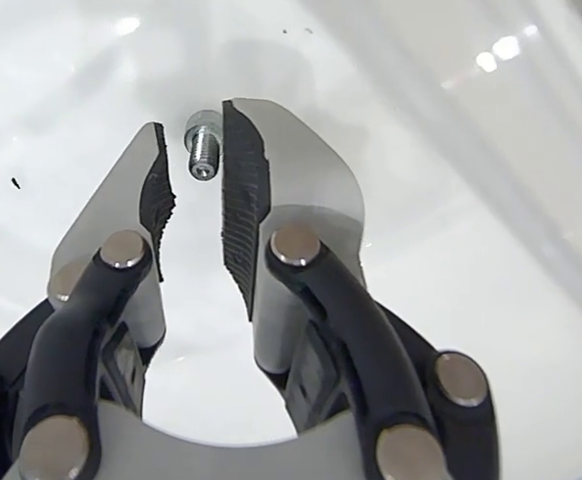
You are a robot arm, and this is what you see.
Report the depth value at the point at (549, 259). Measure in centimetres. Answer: 18.1
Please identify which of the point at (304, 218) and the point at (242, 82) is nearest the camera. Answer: point at (304, 218)
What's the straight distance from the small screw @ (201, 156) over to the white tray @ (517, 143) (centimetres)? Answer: 9.4
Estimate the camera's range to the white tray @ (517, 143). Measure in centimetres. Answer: 14.3
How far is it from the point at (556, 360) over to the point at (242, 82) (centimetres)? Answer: 19.3
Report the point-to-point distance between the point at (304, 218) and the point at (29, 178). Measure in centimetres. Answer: 10.1
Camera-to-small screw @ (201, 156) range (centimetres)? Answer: 12.6
